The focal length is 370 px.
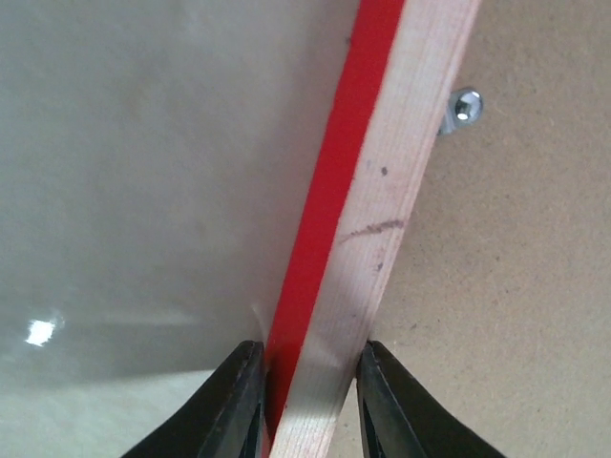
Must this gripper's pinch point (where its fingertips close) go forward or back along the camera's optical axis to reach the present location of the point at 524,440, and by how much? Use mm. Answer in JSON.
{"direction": "forward", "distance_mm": 32}

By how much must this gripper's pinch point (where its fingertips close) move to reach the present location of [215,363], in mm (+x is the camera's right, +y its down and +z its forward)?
(-25, 1, 1)

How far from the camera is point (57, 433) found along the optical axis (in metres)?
0.09

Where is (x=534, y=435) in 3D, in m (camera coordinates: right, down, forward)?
(0.079, 0.071, 0.128)

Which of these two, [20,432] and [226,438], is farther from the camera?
[20,432]

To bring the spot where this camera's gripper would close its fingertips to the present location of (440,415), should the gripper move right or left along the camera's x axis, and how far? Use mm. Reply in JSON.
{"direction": "right", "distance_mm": 20}

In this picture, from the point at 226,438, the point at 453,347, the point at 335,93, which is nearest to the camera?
the point at 226,438

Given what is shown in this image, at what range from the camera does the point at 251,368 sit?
0.08 meters

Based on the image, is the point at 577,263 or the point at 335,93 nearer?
the point at 335,93

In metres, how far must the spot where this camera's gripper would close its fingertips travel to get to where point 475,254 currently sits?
0.05

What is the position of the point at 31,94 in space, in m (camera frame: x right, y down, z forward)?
(-0.049, -0.024, 0.066)

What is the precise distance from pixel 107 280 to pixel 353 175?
0.06 metres

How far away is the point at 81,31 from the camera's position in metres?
0.07

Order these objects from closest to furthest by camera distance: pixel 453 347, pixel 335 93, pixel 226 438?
1. pixel 226 438
2. pixel 335 93
3. pixel 453 347

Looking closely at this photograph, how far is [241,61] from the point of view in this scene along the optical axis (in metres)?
0.07

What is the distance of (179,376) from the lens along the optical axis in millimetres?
95

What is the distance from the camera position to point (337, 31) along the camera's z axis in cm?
7.7

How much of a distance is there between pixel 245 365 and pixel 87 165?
0.05 m

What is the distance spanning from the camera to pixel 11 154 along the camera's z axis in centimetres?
6.8

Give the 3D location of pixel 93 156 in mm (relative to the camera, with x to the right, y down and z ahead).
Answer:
(-42, -14, 73)

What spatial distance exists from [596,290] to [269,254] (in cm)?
10.1

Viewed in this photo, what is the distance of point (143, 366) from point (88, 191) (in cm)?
4.5

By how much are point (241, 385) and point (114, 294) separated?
0.04 metres

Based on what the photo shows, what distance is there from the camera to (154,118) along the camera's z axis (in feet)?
0.24

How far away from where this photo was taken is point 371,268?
74 millimetres

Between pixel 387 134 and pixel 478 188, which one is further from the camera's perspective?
pixel 478 188
